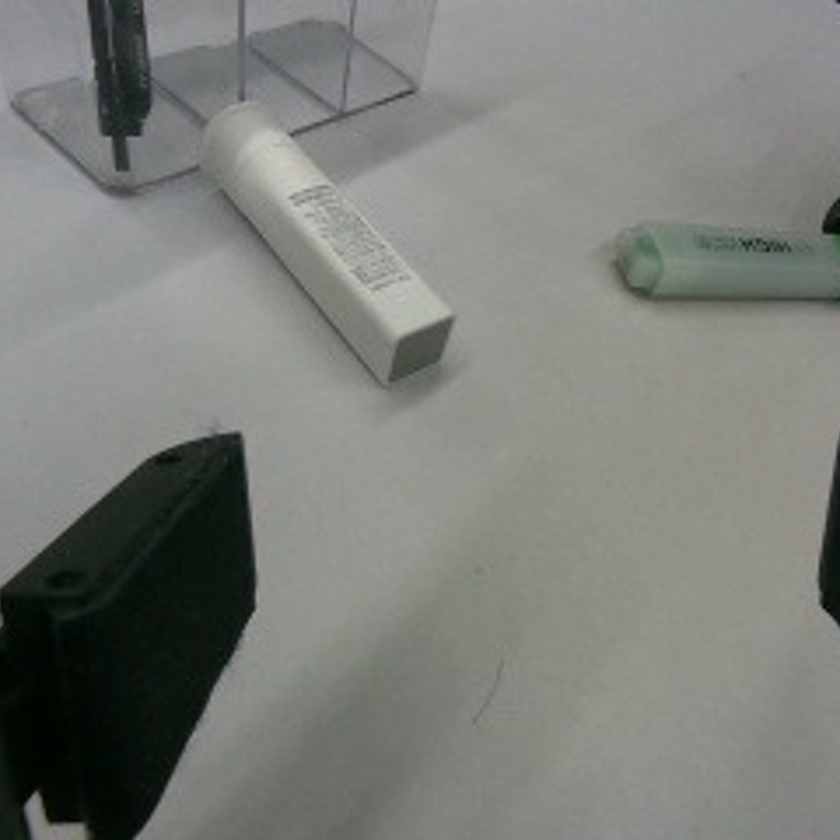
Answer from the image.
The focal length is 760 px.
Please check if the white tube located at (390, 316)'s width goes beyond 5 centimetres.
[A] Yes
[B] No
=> [B]
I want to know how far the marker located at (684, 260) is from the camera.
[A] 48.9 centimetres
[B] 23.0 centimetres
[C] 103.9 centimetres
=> [B]
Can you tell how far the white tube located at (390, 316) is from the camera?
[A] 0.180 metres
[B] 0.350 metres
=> [A]
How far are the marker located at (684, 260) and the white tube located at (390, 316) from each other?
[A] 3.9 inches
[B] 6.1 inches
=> [A]
